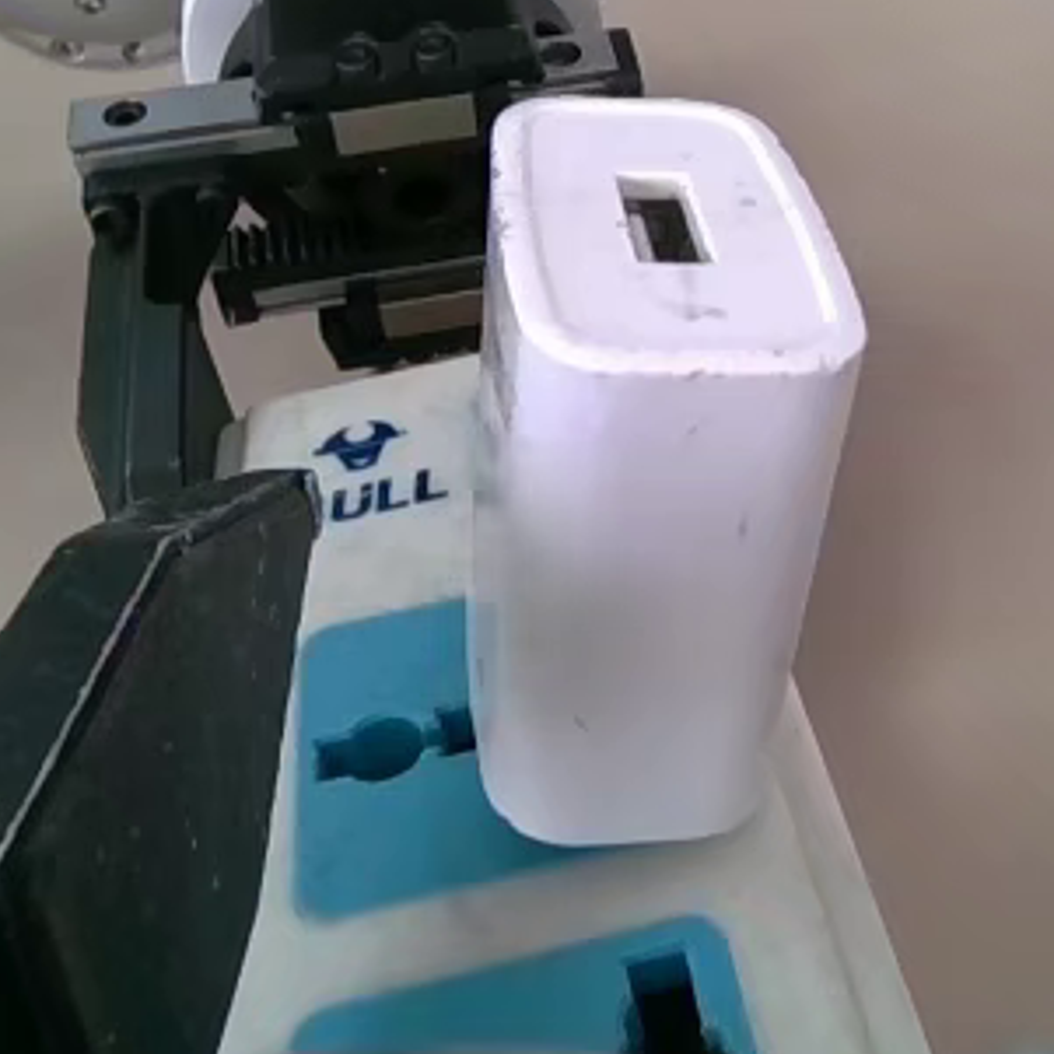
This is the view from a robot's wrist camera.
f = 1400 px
[INFO] object length the white charger: 6.5 centimetres.
[INFO] sensor-to-white charger distance: 10.0 centimetres.
[INFO] width across the white charger: 2.7 centimetres.
